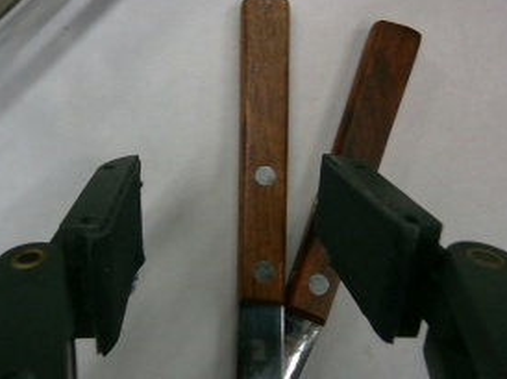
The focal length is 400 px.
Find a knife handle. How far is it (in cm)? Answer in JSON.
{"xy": [265, 8], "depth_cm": 13.1}
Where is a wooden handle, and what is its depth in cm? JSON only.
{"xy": [389, 52], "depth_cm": 12.8}
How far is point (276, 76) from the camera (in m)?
0.126
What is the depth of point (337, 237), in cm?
8.8
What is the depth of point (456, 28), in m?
0.141
